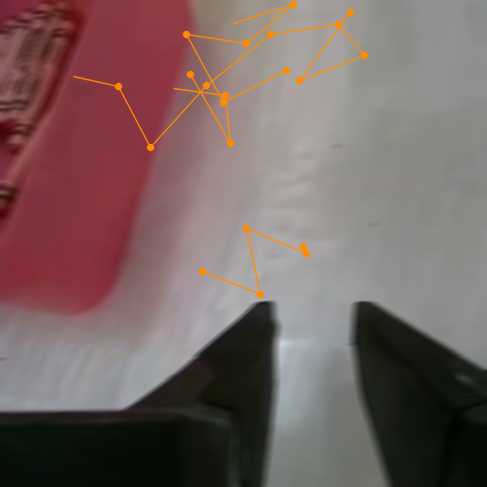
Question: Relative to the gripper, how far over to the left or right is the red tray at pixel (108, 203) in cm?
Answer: Left by 7.3 centimeters.

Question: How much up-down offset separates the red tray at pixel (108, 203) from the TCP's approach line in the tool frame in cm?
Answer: Up by 1.5 centimeters.

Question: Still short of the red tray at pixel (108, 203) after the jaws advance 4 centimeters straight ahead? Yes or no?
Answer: Yes.

